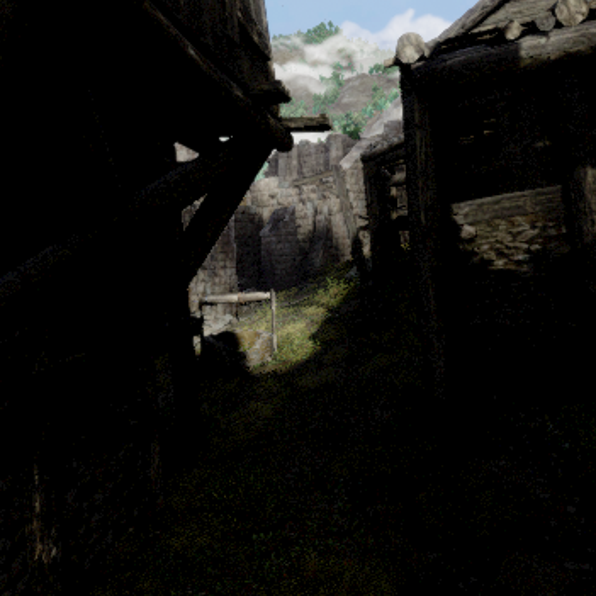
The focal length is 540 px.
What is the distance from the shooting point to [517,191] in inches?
367

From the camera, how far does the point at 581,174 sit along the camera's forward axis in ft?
28.7

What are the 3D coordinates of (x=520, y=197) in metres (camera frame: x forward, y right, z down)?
(9.30, 3.88, -1.80)

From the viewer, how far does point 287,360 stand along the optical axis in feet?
48.9

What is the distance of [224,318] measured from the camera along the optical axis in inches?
853

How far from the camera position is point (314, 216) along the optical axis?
31.6 m

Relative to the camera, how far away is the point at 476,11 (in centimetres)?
923

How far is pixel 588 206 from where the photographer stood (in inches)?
345

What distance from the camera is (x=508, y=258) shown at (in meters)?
9.51

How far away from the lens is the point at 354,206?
3282 cm

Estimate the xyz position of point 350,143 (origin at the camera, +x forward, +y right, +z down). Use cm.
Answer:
(4015, 399, -1197)

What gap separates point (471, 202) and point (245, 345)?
8.40 m

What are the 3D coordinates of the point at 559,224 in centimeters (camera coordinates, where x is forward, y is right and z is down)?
(919, 448, -131)
